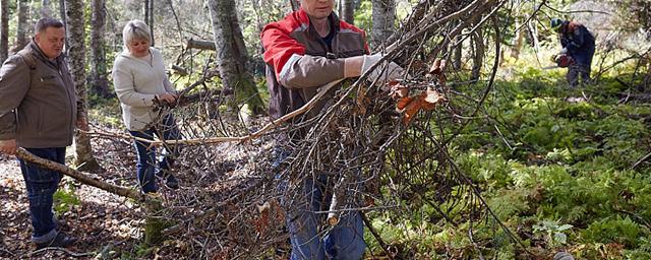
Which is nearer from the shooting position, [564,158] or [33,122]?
[33,122]

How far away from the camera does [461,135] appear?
25.7 ft

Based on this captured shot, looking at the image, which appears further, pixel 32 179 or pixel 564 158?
pixel 564 158

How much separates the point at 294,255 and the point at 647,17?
8.66 metres

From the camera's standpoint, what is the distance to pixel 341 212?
2.58m

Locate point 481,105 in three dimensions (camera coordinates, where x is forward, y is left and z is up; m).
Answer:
(2.72, -0.79, 0.13)

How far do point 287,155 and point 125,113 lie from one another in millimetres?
3274

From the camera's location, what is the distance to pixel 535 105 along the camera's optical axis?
966 centimetres

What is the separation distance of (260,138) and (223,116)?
0.87 metres

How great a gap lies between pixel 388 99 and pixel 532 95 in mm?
9370

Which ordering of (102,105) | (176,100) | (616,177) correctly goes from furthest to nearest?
(102,105) > (616,177) > (176,100)

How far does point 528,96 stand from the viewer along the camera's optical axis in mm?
10914

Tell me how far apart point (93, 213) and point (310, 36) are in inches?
160

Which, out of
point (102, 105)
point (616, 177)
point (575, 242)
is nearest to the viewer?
point (575, 242)

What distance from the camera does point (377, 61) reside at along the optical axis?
2420 millimetres

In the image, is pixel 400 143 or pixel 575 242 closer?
pixel 400 143

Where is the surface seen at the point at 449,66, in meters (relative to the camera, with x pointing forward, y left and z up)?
(2.57, -0.59, 0.30)

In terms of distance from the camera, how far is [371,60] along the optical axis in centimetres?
259

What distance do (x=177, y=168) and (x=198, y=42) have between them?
240 inches

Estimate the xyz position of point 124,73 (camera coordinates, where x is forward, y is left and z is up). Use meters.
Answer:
(5.31, 1.97, 0.55)

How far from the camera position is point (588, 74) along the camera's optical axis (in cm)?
1042

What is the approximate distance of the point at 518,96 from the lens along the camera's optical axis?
1067 cm

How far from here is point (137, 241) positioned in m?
5.00
